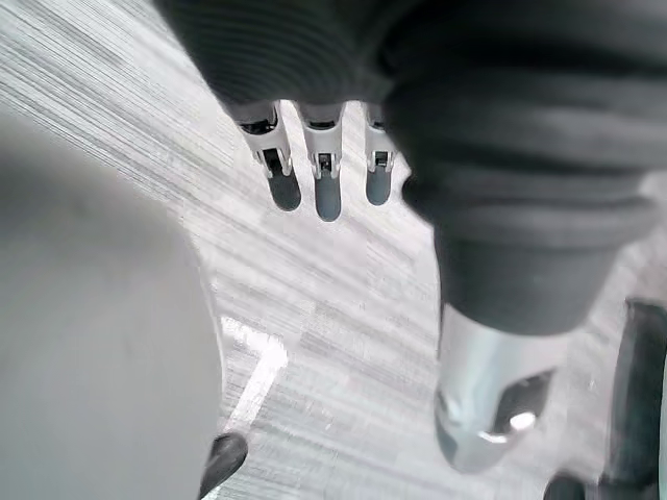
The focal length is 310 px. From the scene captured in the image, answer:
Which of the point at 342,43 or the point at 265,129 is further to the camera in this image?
the point at 265,129

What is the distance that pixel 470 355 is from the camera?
0.061 metres

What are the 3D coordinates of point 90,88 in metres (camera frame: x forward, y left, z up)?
(0.469, 0.380, 0.256)

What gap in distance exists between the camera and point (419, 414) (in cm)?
65.8

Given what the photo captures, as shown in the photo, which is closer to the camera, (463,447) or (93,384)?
(463,447)

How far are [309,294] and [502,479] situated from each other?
2.162 feet

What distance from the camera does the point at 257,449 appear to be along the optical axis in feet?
1.709

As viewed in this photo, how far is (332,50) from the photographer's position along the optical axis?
5.0 cm

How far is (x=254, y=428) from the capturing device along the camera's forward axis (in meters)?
0.522

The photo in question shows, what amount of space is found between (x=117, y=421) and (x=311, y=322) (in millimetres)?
443

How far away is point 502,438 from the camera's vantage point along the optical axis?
0.252 feet

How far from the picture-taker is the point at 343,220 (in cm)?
62.3

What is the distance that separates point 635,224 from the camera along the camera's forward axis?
0.152 feet

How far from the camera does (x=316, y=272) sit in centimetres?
58.7

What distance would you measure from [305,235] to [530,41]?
557mm

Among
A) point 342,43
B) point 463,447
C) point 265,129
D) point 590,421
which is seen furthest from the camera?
point 590,421

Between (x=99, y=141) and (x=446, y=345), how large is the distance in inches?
23.09

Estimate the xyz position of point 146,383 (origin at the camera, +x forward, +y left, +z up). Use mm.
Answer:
(167, 105, -67)

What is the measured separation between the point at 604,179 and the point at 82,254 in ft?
0.740

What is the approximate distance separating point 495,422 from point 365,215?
590 millimetres

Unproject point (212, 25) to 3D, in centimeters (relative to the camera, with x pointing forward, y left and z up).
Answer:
(5.0, 2.1, 3.7)

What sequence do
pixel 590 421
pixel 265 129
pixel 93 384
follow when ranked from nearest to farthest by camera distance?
pixel 265 129 → pixel 93 384 → pixel 590 421

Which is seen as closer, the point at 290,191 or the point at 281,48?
the point at 281,48
